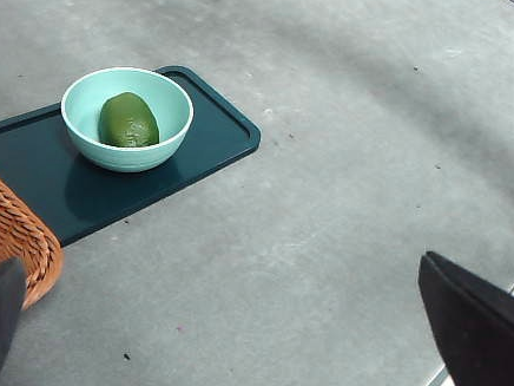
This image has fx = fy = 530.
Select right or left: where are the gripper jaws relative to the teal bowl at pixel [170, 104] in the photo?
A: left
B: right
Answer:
B
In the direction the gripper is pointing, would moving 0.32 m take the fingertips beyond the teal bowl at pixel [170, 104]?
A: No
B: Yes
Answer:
A
